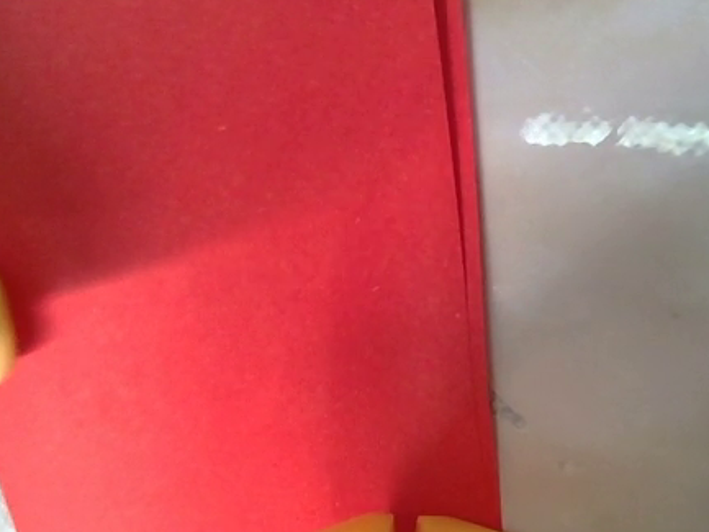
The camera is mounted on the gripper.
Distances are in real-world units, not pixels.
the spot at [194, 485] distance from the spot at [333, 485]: 3 cm
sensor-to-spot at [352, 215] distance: 8 cm
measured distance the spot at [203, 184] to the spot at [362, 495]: 5 cm
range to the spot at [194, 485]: 11 cm
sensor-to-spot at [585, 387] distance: 7 cm
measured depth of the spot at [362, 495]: 9 cm
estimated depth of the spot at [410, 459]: 8 cm
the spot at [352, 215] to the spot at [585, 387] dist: 3 cm
